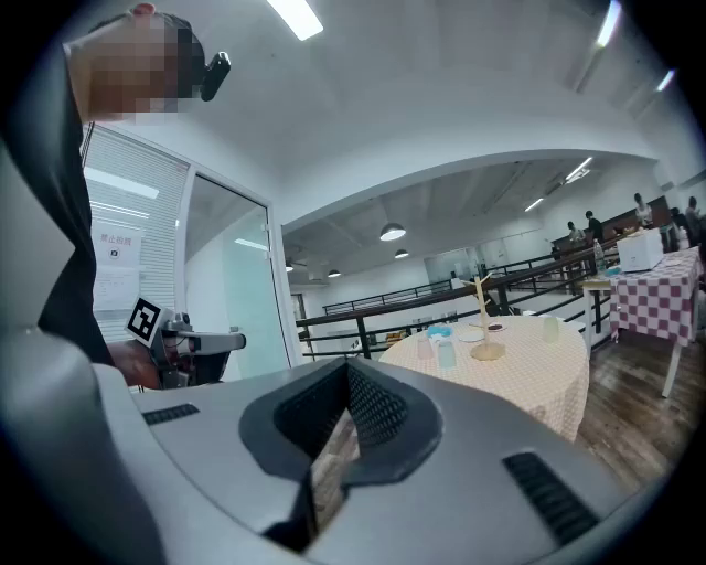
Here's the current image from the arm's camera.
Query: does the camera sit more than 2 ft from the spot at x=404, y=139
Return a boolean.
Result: true
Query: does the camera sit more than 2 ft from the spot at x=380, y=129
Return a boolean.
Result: true
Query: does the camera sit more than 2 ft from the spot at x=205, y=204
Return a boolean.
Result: true
